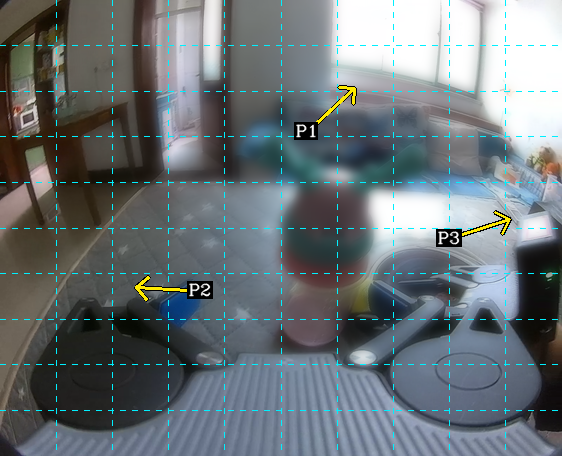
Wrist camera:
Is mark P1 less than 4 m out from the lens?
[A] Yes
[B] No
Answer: [A]
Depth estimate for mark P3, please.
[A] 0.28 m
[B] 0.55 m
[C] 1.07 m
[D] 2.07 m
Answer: [B]
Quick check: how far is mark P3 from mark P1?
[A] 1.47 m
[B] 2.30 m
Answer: [B]
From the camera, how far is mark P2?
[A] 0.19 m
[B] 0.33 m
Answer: [B]
